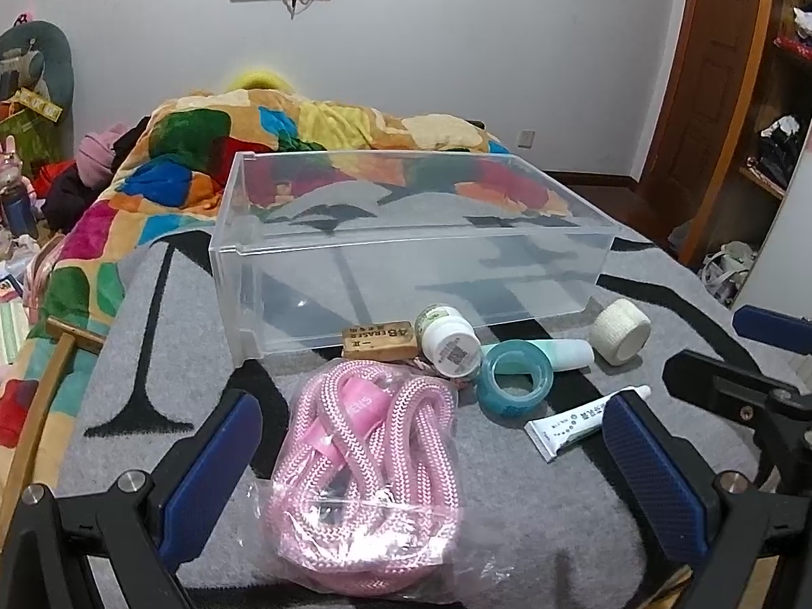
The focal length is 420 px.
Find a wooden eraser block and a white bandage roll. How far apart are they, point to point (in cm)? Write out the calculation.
Wooden eraser block: pixel (392, 341), depth: about 22.0 cm
White bandage roll: pixel (620, 329), depth: about 23.4 cm
Gap in the image plane: about 13.7 cm
Depth gap = 23.4 - 22.0 = 1.4 cm
Distance = sqrt(gap in the image plane^2 + depth gap^2) = sqrt(13.7^2 + 1.4^2) = 13.8 cm
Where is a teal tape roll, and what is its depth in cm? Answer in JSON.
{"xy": [516, 356], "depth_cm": 21.8}
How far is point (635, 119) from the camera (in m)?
2.177
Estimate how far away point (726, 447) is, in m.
0.191
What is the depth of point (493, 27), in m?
1.630
